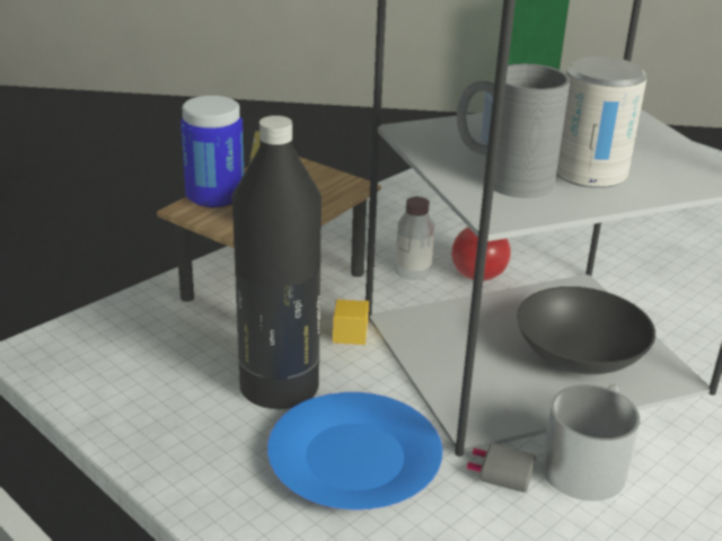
The z-distance from the camera to the plug @ (504,467) is 95.4cm.
From the camera, the bowl @ (586,329) is more distant than the mug @ (524,129) by 28.0cm.
The real-world distance between the jar @ (212,150) and the bowl @ (586,329) is approximately 48.9cm.
